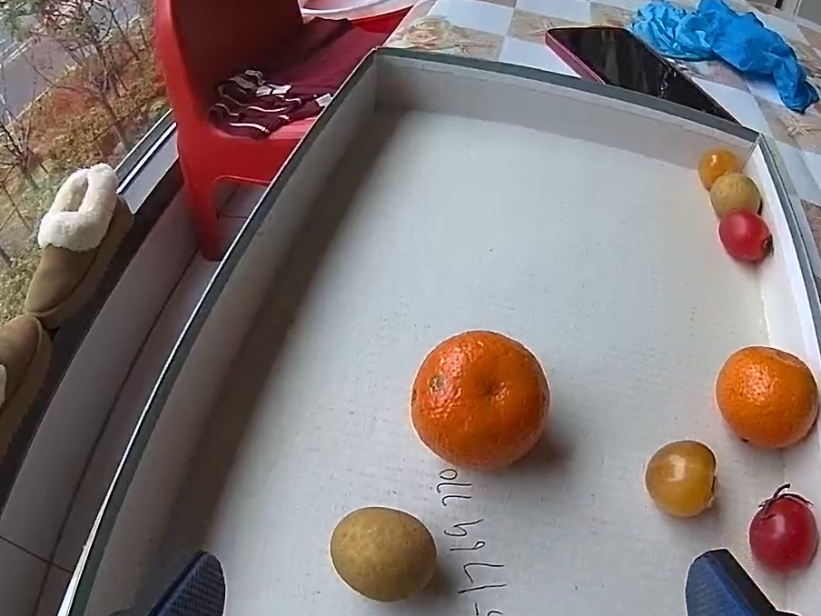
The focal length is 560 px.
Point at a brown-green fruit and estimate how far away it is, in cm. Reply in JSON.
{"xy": [383, 554], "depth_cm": 13.3}
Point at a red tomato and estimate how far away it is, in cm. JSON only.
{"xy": [783, 531], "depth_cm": 14.7}
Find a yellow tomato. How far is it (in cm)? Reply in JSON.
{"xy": [681, 477], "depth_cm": 15.3}
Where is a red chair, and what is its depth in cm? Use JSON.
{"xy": [232, 44], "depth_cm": 71.4}
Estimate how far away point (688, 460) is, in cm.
15.4
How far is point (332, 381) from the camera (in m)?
0.186
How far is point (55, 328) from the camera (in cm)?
65.0
